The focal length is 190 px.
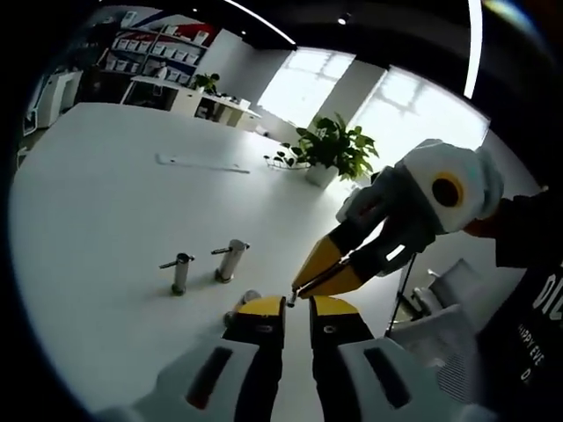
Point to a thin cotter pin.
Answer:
(290, 301)

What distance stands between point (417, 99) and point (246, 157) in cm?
265.5

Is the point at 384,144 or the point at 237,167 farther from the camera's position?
the point at 384,144

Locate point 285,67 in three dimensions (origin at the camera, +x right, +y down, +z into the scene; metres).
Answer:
(-0.186, -3.381, 3.299)

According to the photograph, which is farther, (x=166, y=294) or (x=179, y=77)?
(x=179, y=77)

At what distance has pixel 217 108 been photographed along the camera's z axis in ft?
10.29

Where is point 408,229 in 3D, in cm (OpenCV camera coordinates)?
(9.7, 1.2, 13.6)

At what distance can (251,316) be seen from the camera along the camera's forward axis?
8.3 cm

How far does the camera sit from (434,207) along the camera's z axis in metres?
0.11

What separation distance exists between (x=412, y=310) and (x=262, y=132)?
397.1 cm

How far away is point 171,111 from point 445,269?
4301mm

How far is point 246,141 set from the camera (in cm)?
89.9

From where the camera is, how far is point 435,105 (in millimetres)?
1678

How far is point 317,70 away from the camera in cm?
283.7

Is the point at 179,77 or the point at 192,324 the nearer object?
the point at 192,324

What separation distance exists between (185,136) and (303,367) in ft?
2.34

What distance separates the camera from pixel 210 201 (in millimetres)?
349

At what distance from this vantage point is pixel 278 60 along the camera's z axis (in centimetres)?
335.0
